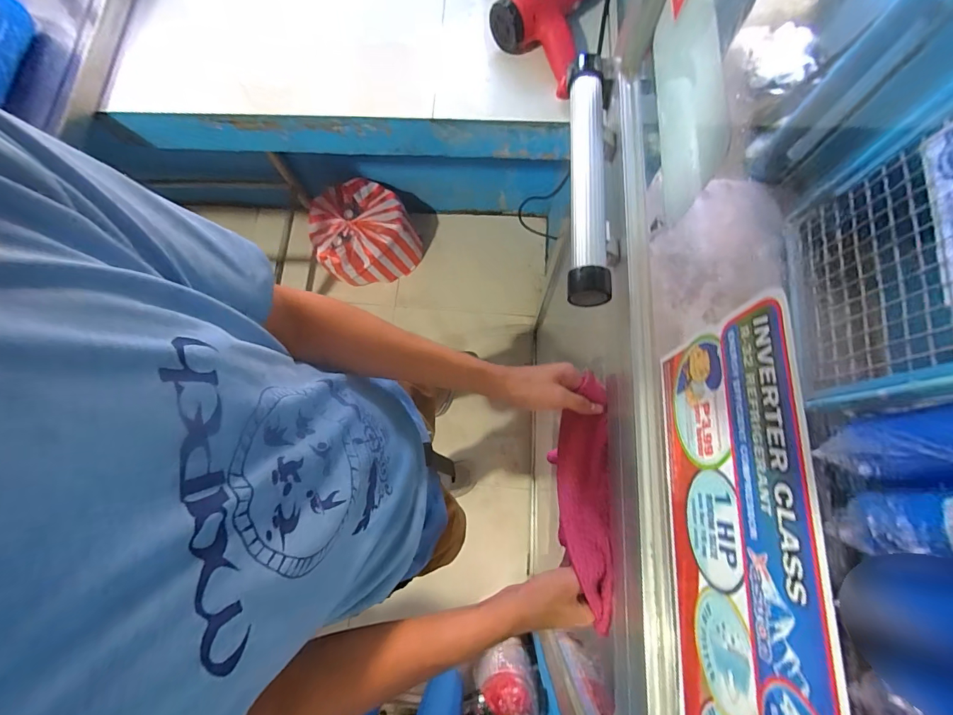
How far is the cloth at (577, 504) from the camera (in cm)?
45.2
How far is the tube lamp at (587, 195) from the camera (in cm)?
45.1
